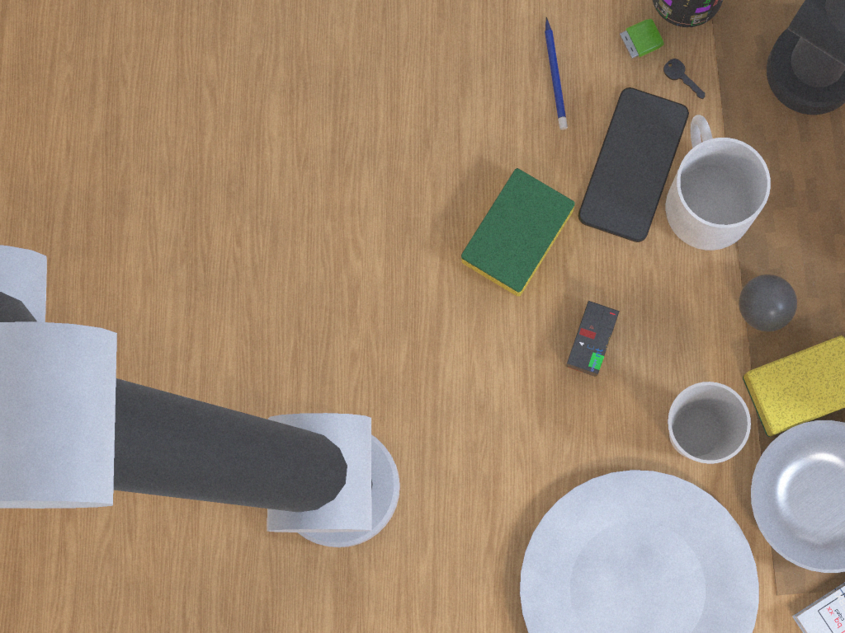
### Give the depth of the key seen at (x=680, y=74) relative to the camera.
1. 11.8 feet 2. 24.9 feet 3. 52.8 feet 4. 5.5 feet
4. 5.5 feet

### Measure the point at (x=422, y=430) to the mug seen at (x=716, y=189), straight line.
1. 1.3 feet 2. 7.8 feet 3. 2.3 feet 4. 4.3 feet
1. 1.3 feet

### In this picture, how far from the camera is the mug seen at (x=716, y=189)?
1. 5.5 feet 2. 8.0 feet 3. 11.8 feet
1. 5.5 feet

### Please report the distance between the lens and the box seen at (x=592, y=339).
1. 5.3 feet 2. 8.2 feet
1. 5.3 feet

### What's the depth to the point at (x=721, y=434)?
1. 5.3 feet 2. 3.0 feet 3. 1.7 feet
1. 5.3 feet

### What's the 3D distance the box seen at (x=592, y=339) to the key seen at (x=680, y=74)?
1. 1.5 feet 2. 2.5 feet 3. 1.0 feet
3. 1.0 feet

